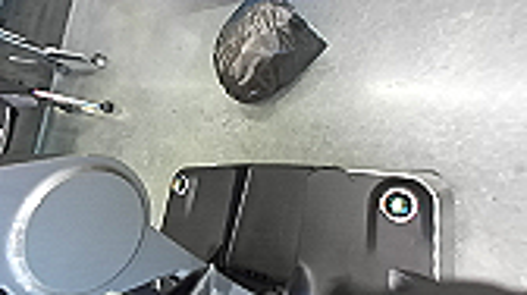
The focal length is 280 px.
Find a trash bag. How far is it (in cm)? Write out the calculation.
Location: (271, 45)
Edges: (231, 21), (291, 80)
Apparent span = √((291 − 231)² + (80 − 21)²) = 84 px
True span ≈ 24.6 cm
Depth = focal length × true span / apparent span = 280 × 24.6 / 84 = 82.0 cm
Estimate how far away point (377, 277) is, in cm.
45.4
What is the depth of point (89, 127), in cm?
167.5
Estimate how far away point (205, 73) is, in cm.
119.3
